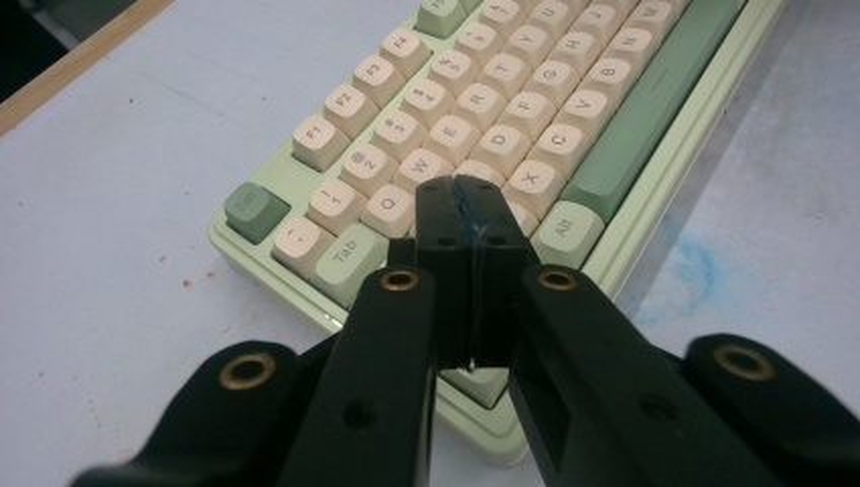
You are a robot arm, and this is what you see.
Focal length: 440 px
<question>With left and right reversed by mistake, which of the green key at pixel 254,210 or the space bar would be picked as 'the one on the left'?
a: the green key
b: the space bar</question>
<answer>b</answer>
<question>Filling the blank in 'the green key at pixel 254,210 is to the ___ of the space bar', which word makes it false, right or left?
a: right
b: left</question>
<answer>a</answer>
